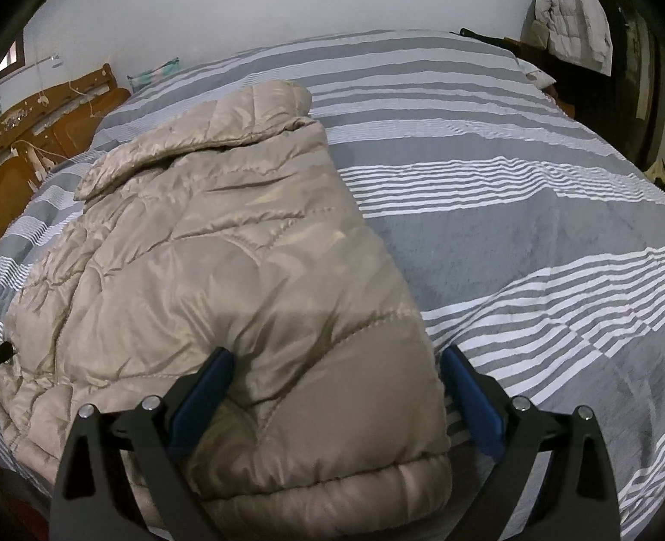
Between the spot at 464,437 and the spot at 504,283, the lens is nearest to the spot at 464,437.
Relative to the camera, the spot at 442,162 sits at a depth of 25.3 cm.
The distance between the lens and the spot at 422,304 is 14.3 cm.
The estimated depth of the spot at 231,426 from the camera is 9.0 cm.
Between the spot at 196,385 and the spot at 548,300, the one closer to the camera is the spot at 196,385.
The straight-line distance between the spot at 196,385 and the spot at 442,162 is 29.0 cm.
